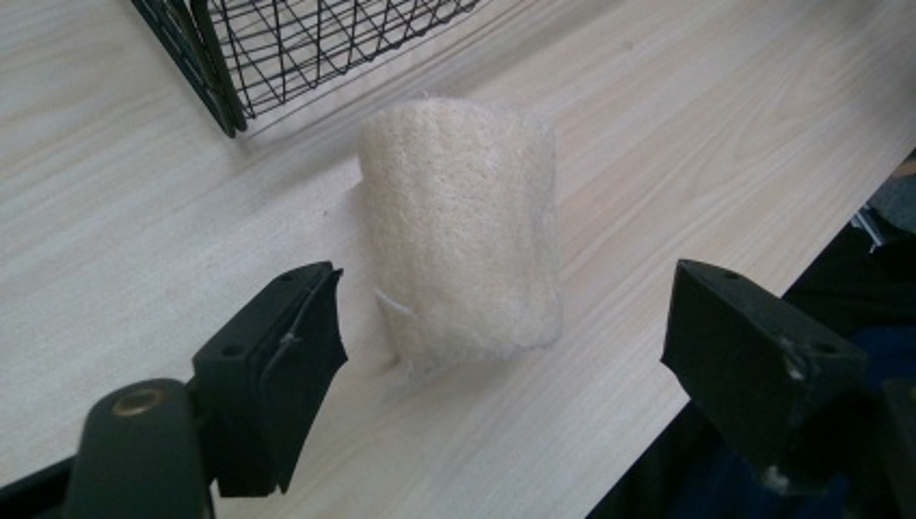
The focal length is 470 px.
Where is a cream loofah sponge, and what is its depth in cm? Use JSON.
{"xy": [456, 156], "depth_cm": 13.1}
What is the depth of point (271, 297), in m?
0.083
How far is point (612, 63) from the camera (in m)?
0.231
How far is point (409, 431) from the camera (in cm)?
17.8
